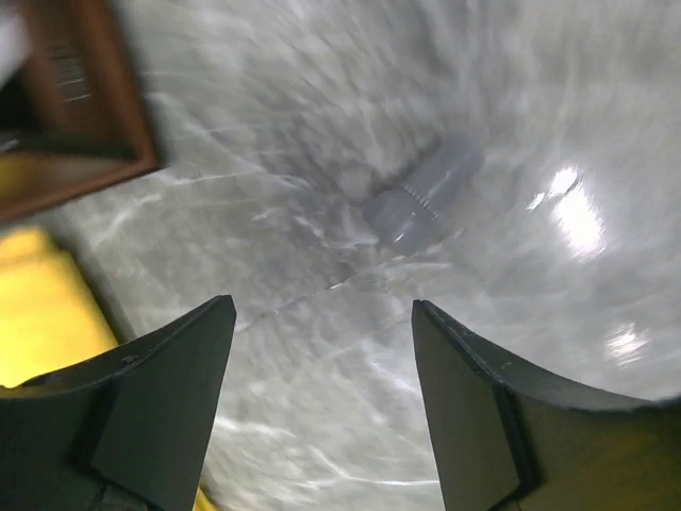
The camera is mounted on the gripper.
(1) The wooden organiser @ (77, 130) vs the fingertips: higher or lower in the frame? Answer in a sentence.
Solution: In the frame, the wooden organiser @ (77, 130) appears higher than the fingertips.
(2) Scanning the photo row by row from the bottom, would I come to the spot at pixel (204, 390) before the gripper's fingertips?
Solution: Yes.
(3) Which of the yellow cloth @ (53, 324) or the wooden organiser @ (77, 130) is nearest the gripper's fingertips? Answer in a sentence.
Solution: Closer one's the wooden organiser.
